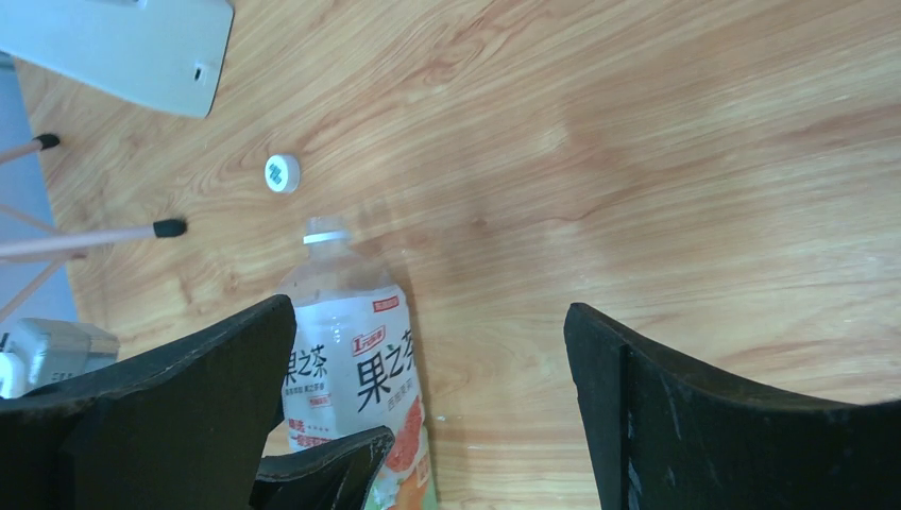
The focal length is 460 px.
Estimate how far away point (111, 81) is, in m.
0.353
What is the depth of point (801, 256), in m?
0.198
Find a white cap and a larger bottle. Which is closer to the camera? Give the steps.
White cap: at (283, 165), depth ~ 35.8 cm
Larger bottle: at (352, 392), depth ~ 26.6 cm
Compare the depths: 26.6 < 35.8
Closer: larger bottle
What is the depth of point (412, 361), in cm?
30.2
